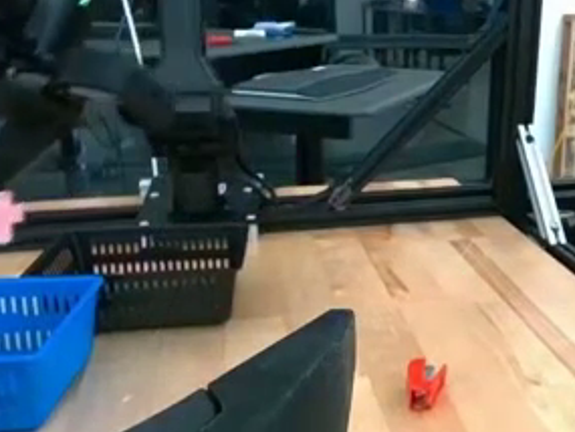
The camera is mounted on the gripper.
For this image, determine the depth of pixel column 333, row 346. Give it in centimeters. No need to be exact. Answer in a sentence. From where the picture was taken, pixel column 333, row 346 is about 9 centimeters away.
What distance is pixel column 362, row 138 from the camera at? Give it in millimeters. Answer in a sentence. Looking through the camera, pixel column 362, row 138 is about 1168 millimeters away.
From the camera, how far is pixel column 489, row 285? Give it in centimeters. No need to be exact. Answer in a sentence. In this image, the depth of pixel column 489, row 285 is roughly 58 centimeters.
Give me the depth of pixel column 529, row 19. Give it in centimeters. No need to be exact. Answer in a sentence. Along the camera's viewing axis, pixel column 529, row 19 is 69 centimeters out.
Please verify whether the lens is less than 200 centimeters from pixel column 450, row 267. yes
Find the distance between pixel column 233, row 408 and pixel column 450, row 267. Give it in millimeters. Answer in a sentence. distance from pixel column 233, row 408 to pixel column 450, row 267 is roughly 584 millimeters
